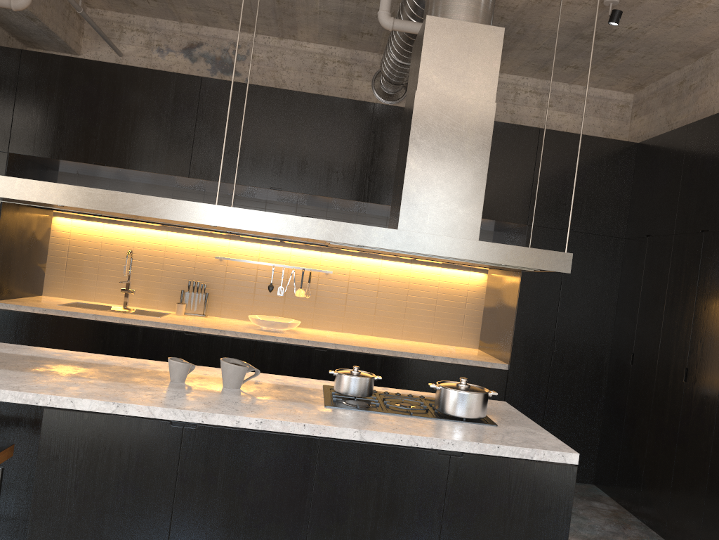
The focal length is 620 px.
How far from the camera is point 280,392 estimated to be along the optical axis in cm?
304

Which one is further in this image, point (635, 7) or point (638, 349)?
point (638, 349)

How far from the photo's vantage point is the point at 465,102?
2.84 metres

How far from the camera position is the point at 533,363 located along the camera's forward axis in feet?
17.7

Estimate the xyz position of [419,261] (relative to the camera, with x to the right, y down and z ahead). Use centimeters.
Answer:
(61, -9, 634)

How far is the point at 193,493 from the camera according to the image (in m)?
2.48

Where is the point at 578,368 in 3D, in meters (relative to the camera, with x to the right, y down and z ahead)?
(1.92, 0.86, 5.44)

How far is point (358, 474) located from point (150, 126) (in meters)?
3.72

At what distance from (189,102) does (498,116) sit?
10.2ft

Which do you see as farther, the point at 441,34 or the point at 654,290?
the point at 654,290

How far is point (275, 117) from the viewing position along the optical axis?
17.1 ft

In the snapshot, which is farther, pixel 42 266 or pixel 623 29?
pixel 42 266

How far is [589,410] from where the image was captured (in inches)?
215

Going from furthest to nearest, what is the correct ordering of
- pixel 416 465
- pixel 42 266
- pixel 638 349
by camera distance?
1. pixel 42 266
2. pixel 638 349
3. pixel 416 465

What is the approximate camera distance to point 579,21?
4982 mm

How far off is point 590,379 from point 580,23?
9.78 ft

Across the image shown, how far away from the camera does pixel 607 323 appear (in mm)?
5455

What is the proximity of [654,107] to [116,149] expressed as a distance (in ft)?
16.4

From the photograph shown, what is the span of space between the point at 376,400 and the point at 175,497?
3.47ft

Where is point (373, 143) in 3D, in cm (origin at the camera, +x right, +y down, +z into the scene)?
(12, -108, 529)

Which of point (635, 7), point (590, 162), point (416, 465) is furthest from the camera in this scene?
point (590, 162)

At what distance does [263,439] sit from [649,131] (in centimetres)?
524

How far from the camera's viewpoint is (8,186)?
2.63 metres
